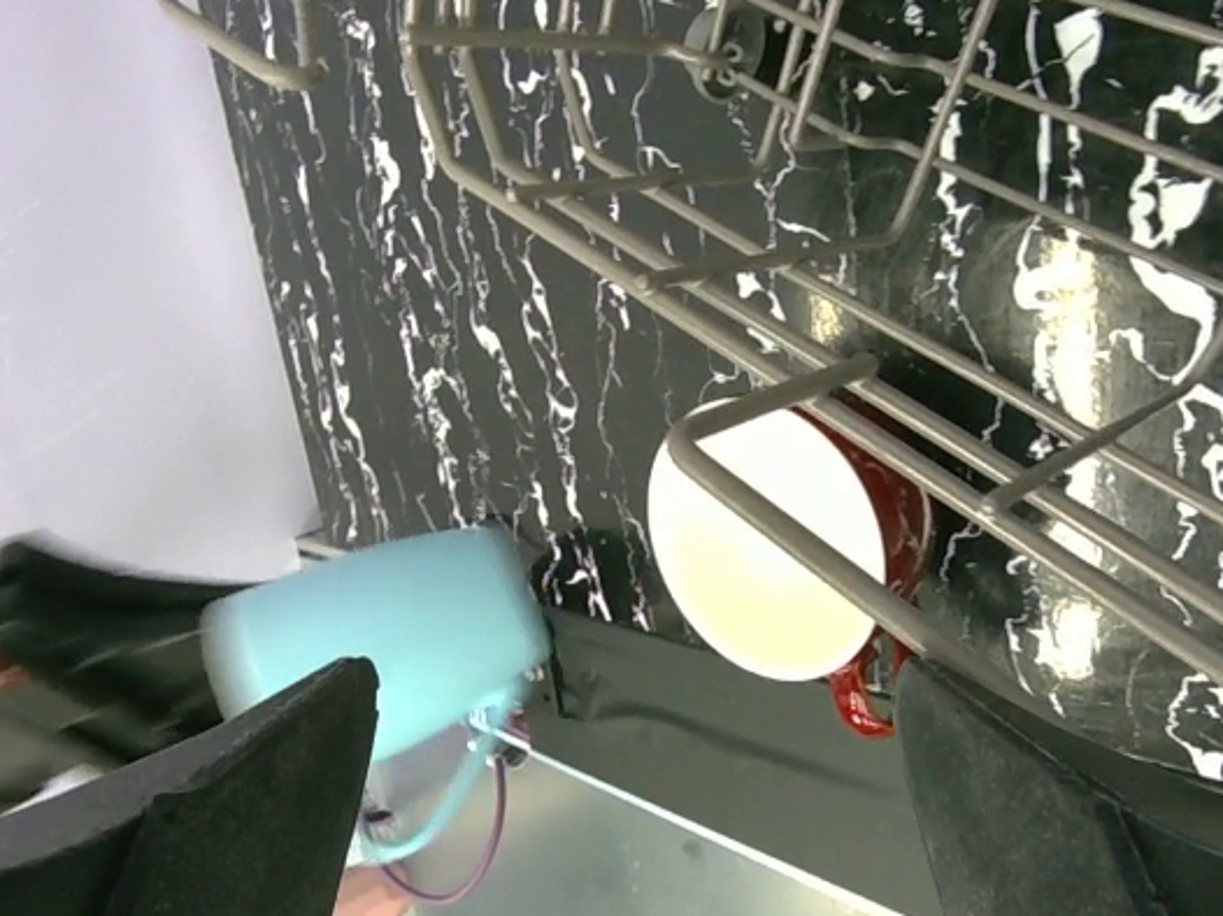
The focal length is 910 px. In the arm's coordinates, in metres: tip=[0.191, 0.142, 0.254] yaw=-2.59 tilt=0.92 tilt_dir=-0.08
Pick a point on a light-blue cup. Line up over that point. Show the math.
Light-blue cup: pixel (440, 610)
Where the gripper would land: (1164, 418)
Offset right in the picture: about -0.188 m
Offset up in the picture: about -0.078 m
Picture right, in the arm's axes = (cos(yaw), sin(yaw)) = (cos(-2.59), sin(-2.59)) = (-0.852, -0.524)
Picture up, in the arm's axes = (-sin(yaw), cos(yaw)) = (0.524, -0.852)
Move = offset right * picture right + offset up * picture up = -0.188 * (-0.852, -0.524) + (-0.078) * (0.524, -0.852) = (0.119, 0.165) m
Target = tip + move = (0.191, 0.142) + (0.119, 0.165) = (0.310, 0.307) m
Length of the move = sqrt(0.119^2 + 0.165^2) = 0.203 m
Lined up before moving (within 0.02 m)? 0.203 >= 0.02, so no
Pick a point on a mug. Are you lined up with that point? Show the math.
Mug: pixel (756, 605)
Where the gripper would land: (1164, 418)
Offset right in the picture: about -0.108 m
Offset up in the picture: about -0.079 m
Picture right, in the arm's axes = (cos(yaw), sin(yaw)) = (cos(-2.59), sin(-2.59)) = (-0.852, -0.524)
Picture up, in the arm's axes = (-sin(yaw), cos(yaw)) = (0.524, -0.852)
Move = offset right * picture right + offset up * picture up = -0.108 * (-0.852, -0.524) + (-0.079) * (0.524, -0.852) = (0.051, 0.124) m
Target = tip + move = (0.191, 0.142) + (0.051, 0.124) = (0.242, 0.266) m
Length of the move = sqrt(0.051^2 + 0.124^2) = 0.134 m
Lined up (within 0.02 m)? 0.134 >= 0.02, so no
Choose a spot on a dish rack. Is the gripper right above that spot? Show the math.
Dish rack: pixel (559, 203)
Where the gripper would land: (1164, 418)
Offset right in the picture: about -0.138 m
Offset up in the picture: about 0.068 m
Picture right, in the arm's axes = (cos(yaw), sin(yaw)) = (cos(-2.59), sin(-2.59)) = (-0.852, -0.524)
Picture up, in the arm's axes = (-sin(yaw), cos(yaw)) = (0.524, -0.852)
Move = offset right * picture right + offset up * picture up = -0.138 * (-0.852, -0.524) + 0.068 * (0.524, -0.852) = (0.153, 0.014) m
Target = tip + move = (0.191, 0.142) + (0.153, 0.014) = (0.344, 0.156) m
Length of the move = sqrt(0.153^2 + 0.014^2) = 0.154 m
Lined up (within 0.02 m)? 0.154 >= 0.02, so no
